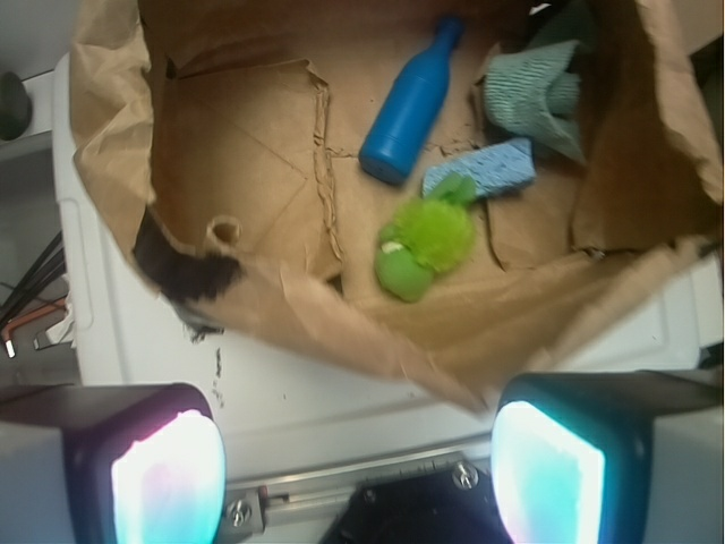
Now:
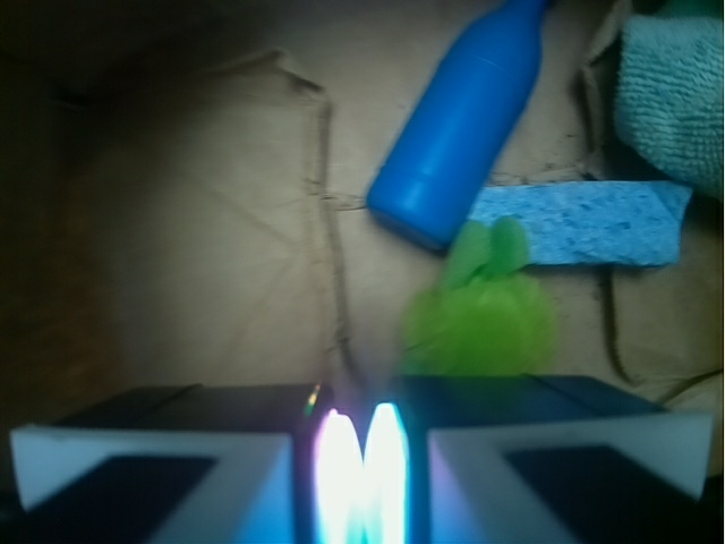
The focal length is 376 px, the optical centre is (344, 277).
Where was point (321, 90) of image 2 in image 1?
[327, 85]
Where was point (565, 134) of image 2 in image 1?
[464, 122]
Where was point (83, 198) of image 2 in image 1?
[164, 138]
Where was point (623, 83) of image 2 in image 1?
[486, 88]
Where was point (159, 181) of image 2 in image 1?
[218, 132]
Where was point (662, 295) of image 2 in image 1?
[514, 210]
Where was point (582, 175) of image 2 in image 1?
[473, 146]
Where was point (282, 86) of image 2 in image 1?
[304, 81]
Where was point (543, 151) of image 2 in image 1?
[451, 131]
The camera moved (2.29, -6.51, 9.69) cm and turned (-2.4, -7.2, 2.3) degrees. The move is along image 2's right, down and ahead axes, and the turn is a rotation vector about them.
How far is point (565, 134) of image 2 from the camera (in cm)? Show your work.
Same point in image 1: (464, 122)
Lens distortion: too large to triangulate
Estimated depth ≈ 14.0 cm
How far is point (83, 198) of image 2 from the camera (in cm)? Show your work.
Same point in image 1: (164, 138)
Lens distortion: too large to triangulate
Estimated depth ≈ 16.1 cm
